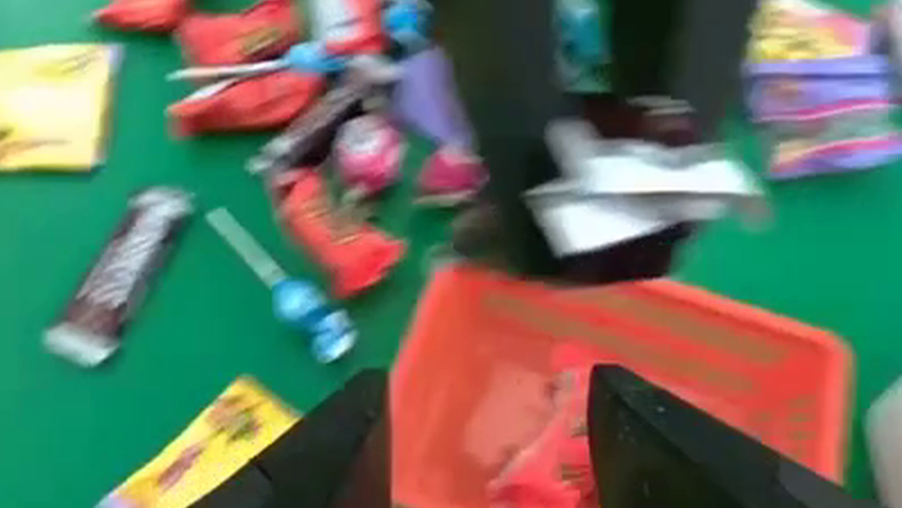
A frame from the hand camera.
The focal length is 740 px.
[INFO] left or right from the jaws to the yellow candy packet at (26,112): left
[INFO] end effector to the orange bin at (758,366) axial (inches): 6.4
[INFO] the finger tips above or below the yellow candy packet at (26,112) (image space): below
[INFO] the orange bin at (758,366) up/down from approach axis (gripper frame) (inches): 2.9 down
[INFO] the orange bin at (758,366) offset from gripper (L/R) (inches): 4.9 right
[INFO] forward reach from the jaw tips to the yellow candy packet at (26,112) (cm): 28.4
